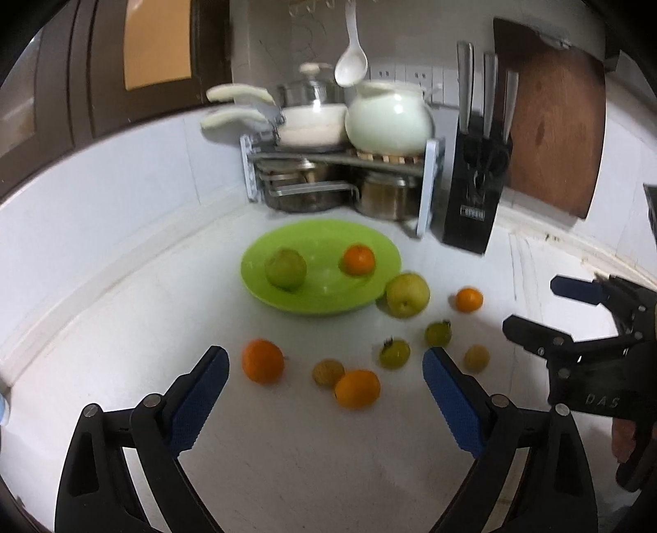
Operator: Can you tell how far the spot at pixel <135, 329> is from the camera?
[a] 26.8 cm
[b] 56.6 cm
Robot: [a] 26.8 cm
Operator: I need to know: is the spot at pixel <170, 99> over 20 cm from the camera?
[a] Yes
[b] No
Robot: [a] Yes
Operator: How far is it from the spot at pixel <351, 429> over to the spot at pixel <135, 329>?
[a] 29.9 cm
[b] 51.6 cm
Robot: [a] 29.9 cm
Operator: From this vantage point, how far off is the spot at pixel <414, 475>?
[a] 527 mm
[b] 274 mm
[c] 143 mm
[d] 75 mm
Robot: [c] 143 mm
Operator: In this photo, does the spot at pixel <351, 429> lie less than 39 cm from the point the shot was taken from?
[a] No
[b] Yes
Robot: [b] Yes
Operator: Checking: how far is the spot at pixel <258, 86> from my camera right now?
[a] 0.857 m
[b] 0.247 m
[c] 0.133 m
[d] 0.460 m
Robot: [d] 0.460 m
